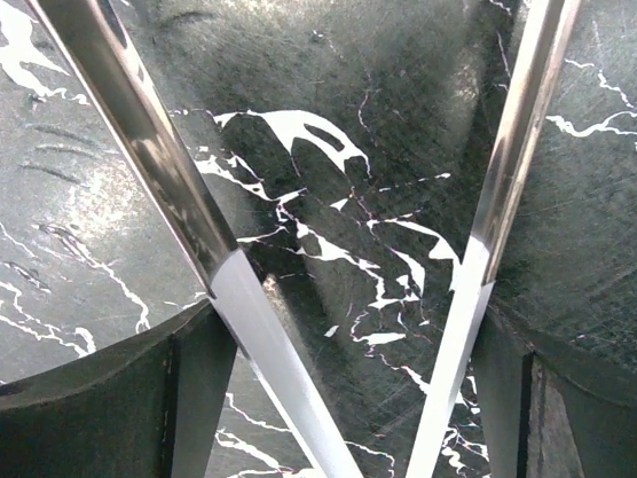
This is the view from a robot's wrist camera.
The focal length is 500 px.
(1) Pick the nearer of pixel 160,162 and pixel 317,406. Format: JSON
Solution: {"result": "pixel 160,162"}
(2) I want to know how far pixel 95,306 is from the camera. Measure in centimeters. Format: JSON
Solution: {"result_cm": 16.8}
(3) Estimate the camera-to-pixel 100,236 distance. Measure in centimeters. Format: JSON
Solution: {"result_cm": 15.2}
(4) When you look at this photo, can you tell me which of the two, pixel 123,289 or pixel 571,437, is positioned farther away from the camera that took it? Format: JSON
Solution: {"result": "pixel 123,289"}
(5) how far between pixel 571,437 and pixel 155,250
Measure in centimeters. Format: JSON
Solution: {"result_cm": 12.2}
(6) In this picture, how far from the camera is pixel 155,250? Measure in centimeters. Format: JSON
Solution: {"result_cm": 15.2}
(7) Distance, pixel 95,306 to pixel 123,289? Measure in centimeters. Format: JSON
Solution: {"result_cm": 1.3}
